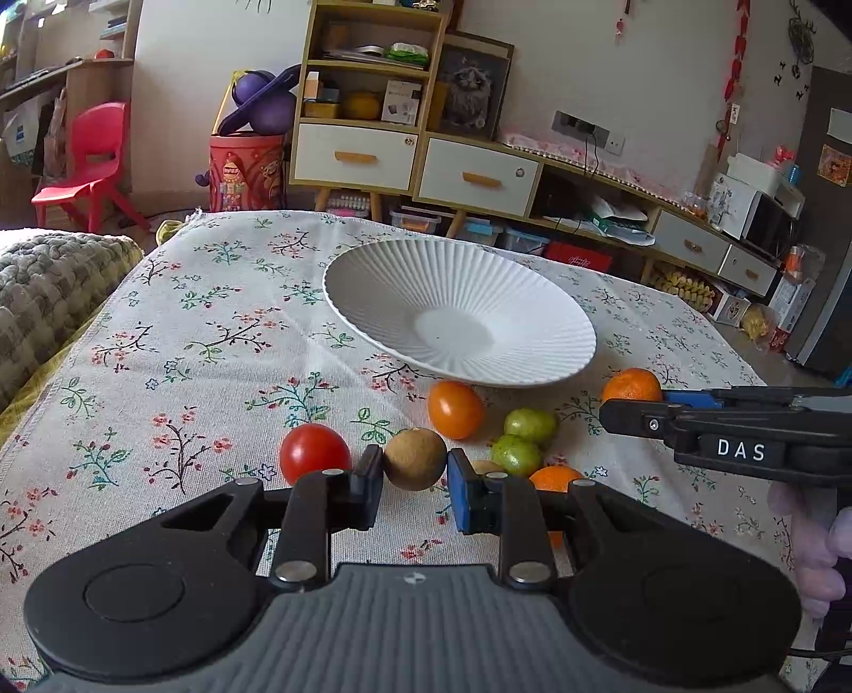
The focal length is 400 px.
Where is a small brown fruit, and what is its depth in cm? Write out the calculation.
Position in the image: (415, 459)
Edges: (413, 427), (419, 490)
Size in pixels = √((419 − 413)² + (490 − 427)²) = 63 px
True size ≈ 2.3 cm
Distance from the camera = focal length × true size ÷ size in pixels = 400 × 2.3 ÷ 63 = 14.6 cm
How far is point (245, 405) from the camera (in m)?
0.22
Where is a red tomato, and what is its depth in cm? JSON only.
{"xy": [314, 453], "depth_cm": 16.6}
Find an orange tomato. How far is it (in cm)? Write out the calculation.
Position in the image: (455, 409)
Edges: (426, 407), (484, 414)
Size in pixels = √((484 − 426)² + (414 − 407)²) = 58 px
True size ≈ 3.4 cm
Distance from the camera = focal length × true size ÷ size in pixels = 400 × 3.4 ÷ 58 = 23.4 cm
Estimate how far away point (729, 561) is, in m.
0.05
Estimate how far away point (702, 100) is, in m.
1.10
